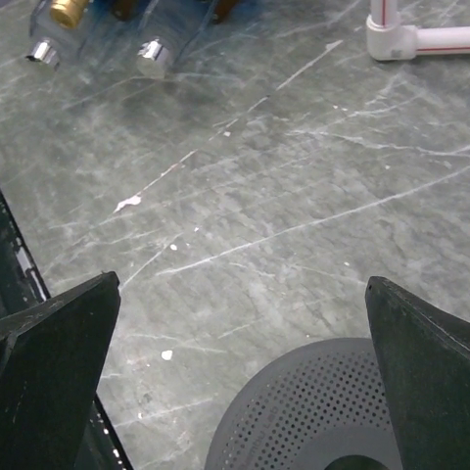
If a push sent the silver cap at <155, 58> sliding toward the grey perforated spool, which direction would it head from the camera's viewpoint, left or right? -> Right
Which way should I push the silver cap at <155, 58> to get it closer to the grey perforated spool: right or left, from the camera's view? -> Right
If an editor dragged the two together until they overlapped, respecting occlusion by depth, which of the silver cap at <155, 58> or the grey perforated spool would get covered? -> The silver cap
